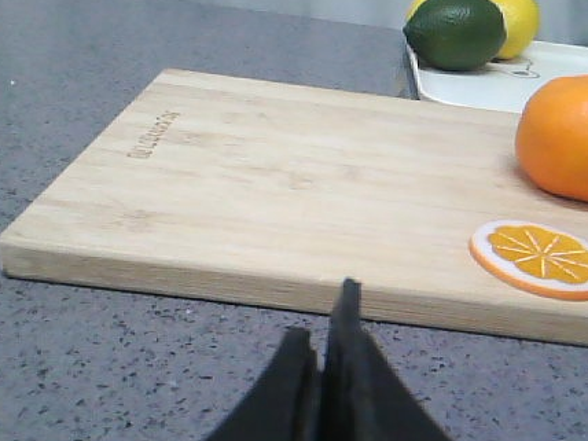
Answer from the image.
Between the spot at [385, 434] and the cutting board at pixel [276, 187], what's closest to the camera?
The spot at [385, 434].
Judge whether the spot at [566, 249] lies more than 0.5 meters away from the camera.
No.
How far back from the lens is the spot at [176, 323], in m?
Roughly 0.244 meters.
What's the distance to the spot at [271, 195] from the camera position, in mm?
Roughly 307 millimeters.
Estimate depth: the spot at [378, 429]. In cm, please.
Roughly 8.3 centimeters.
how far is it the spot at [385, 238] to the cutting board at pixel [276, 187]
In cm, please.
Roughly 6.2 centimeters.
